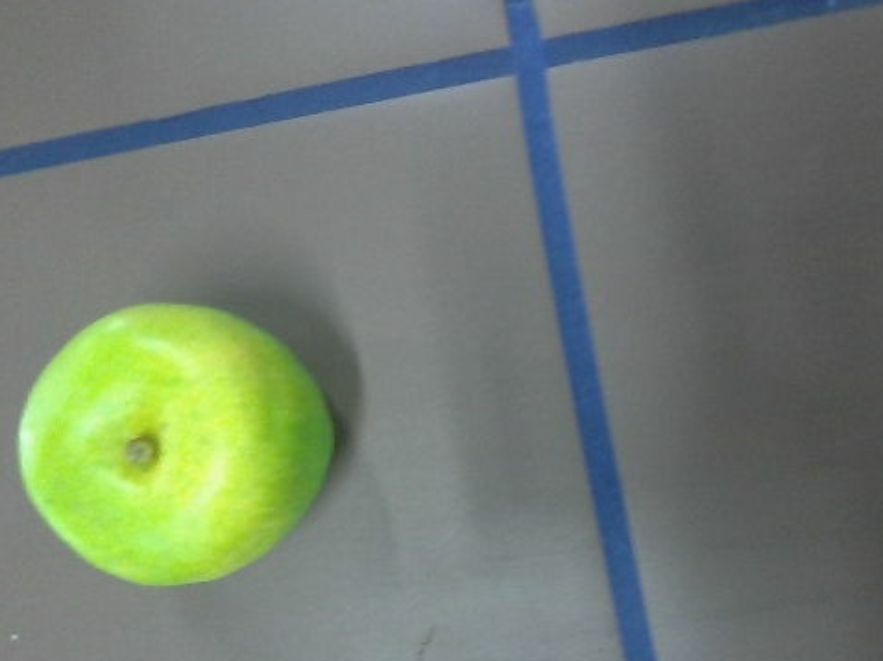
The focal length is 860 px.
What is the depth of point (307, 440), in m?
0.25
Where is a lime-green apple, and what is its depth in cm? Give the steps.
Location: (178, 438)
Edges: (69, 546), (276, 339)
Size in pixels = sqrt((276 - 69)**2 + (546 - 339)**2) = 293 px
Physical size ~ 7.9 cm
Distance = focal length * physical size / size in pixels = 860 * 7.9 / 293 = 23.2 cm
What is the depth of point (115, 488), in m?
0.23
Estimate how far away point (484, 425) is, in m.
0.28
